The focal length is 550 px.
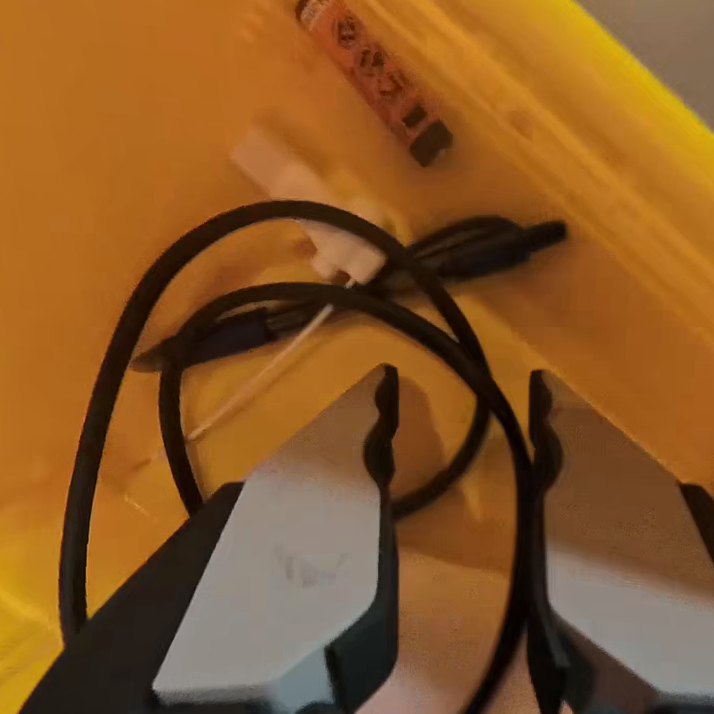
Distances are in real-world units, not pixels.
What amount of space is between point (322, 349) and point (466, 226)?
6.0cm

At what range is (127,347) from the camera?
6.82 inches

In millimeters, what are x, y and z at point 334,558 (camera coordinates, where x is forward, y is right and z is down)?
(78, -2, 30)

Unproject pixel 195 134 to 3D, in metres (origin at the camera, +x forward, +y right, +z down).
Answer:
(0.151, -0.035, -0.052)

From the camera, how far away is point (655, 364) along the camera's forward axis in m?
0.139

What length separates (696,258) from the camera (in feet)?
0.223

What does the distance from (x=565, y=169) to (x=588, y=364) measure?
72 millimetres

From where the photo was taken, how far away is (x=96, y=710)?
63 millimetres

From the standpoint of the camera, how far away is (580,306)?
0.473 feet

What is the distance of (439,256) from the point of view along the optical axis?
0.148 meters

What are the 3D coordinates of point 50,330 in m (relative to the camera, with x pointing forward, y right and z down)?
(0.161, -0.074, -0.004)

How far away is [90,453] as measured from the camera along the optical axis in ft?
0.568

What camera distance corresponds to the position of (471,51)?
73 mm

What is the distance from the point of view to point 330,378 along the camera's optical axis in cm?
18.0
